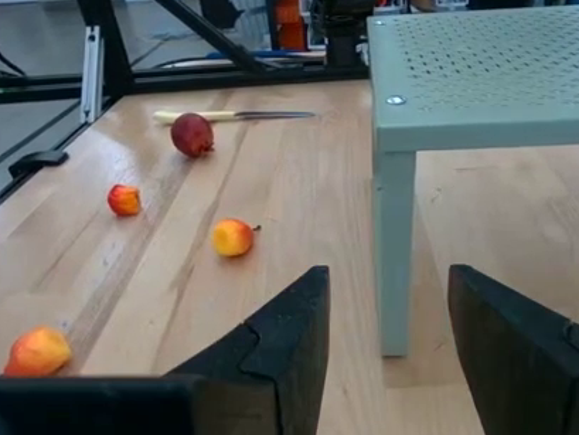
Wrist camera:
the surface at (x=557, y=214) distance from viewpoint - 37.0cm
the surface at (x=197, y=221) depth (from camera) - 42.8cm
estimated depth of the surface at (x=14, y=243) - 43.7cm
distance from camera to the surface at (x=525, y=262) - 32.6cm
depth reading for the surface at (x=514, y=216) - 37.6cm
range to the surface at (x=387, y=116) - 19.7cm
